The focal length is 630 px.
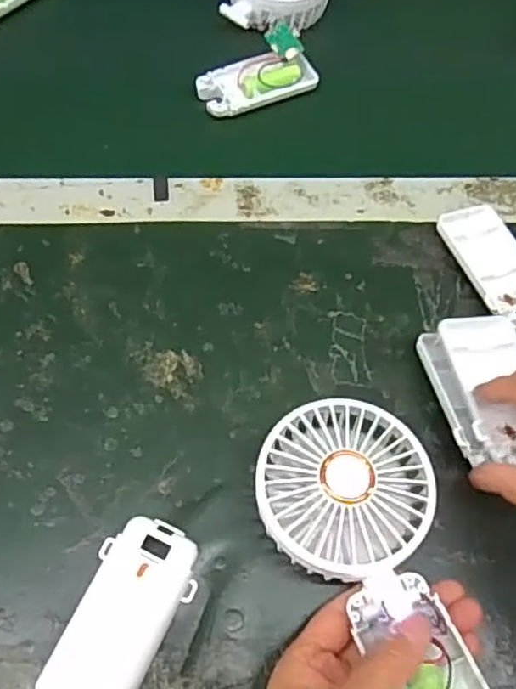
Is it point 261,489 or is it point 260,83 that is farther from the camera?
point 260,83

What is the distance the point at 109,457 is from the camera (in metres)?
0.35

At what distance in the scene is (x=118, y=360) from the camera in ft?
1.26

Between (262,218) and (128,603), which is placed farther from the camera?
(262,218)

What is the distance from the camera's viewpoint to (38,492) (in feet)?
1.13

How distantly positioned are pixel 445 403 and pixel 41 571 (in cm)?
23.7

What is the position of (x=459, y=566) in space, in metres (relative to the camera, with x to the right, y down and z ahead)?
(0.106, 0.117, 0.341)

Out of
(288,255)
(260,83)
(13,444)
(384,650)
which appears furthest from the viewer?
(260,83)

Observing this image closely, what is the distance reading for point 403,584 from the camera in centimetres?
30.9

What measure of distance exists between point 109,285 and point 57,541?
162 mm

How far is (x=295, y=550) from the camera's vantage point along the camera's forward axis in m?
0.30

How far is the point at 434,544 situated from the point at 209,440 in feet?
0.44

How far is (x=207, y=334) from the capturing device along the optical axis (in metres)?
0.40

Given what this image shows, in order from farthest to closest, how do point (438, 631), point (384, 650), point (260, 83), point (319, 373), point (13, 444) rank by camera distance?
point (260, 83) → point (319, 373) → point (13, 444) → point (438, 631) → point (384, 650)

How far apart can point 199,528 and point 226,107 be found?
0.33m

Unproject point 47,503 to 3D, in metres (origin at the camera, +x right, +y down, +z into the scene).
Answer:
(-0.114, 0.086, 0.341)

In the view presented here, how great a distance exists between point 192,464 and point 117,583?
74 millimetres

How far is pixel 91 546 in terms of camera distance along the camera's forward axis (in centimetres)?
33.3

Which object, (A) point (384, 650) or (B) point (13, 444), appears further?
(B) point (13, 444)

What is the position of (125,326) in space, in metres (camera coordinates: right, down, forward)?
(-0.084, -0.011, 0.395)

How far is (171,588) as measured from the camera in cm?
31.6

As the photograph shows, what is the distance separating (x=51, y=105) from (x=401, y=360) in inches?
13.81

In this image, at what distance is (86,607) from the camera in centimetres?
31.1
